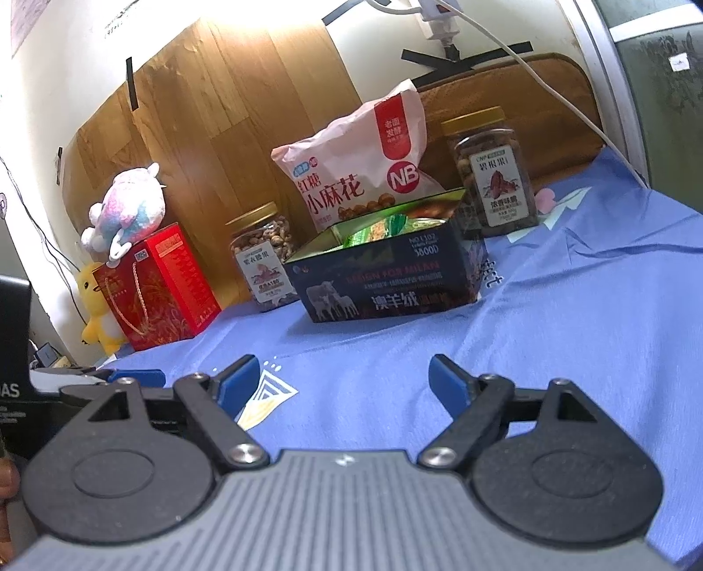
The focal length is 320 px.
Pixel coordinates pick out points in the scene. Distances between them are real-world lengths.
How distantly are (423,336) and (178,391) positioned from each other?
228mm

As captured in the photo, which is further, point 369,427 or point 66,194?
point 66,194

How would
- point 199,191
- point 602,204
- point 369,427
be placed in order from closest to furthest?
point 369,427, point 602,204, point 199,191

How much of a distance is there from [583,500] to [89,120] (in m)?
0.898

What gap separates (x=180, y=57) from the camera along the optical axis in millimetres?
448

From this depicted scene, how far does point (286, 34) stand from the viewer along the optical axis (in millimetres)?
423

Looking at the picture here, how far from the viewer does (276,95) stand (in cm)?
47.2

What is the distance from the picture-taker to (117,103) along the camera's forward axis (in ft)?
1.658

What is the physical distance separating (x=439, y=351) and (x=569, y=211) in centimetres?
26.5

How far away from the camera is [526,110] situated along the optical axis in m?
0.404

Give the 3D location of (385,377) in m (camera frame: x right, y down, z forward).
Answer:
(0.034, 0.076, 0.249)

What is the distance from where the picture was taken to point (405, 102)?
0.402 m

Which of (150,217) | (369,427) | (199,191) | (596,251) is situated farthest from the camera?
(199,191)

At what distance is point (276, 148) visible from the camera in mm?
479

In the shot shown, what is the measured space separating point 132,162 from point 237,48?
32.8 cm

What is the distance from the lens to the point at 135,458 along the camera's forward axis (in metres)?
0.046

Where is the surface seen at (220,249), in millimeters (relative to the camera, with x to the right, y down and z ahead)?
(-240, -63, 617)

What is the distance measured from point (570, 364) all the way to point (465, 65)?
45.7 centimetres

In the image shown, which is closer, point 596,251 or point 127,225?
point 596,251

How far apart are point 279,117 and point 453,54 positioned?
11.86 inches

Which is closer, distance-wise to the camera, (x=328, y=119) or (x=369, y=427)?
(x=369, y=427)

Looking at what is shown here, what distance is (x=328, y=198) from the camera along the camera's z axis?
46.4cm

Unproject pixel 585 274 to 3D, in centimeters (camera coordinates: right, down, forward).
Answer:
(21.8, -0.6, 23.5)
